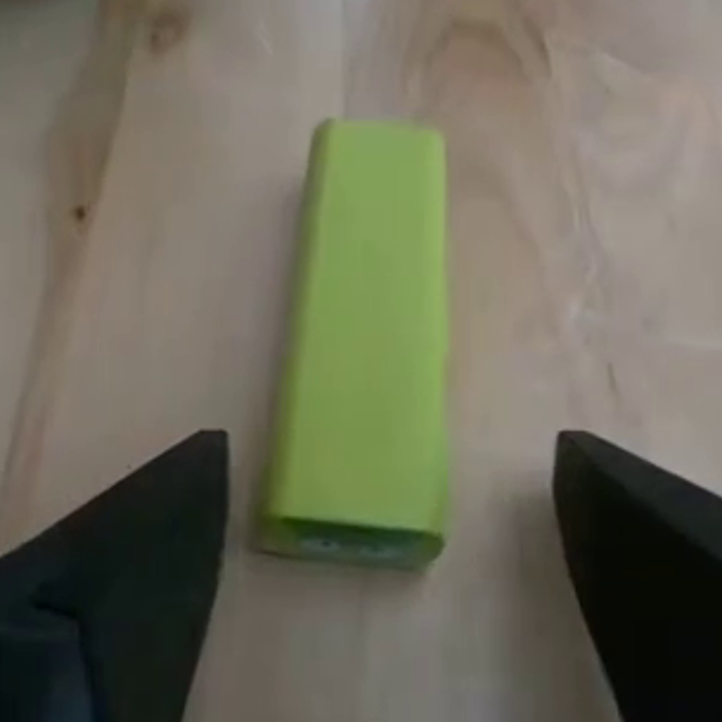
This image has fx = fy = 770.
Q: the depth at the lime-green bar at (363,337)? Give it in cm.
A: 11.2
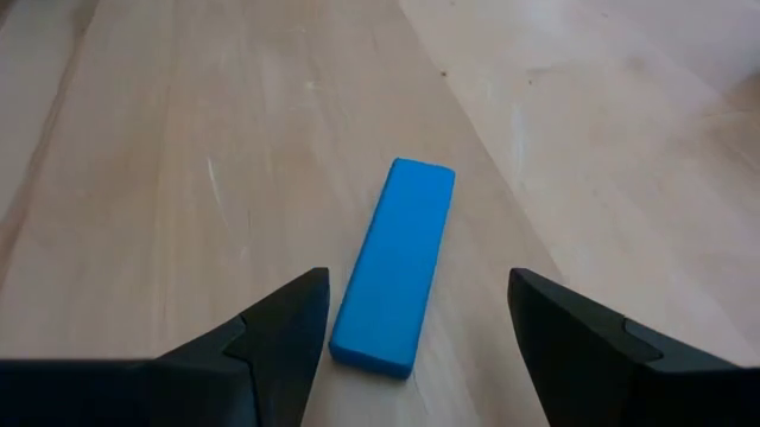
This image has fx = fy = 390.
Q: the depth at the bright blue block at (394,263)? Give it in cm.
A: 12.4
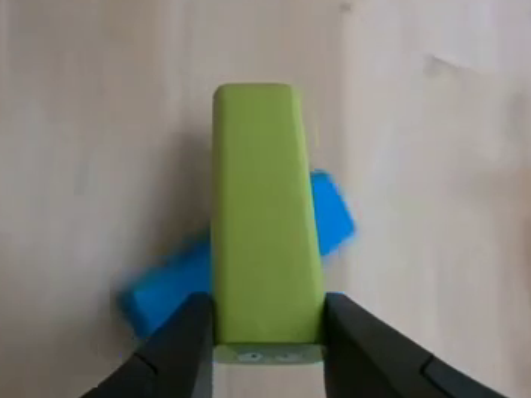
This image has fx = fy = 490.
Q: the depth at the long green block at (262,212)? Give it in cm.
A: 11.2
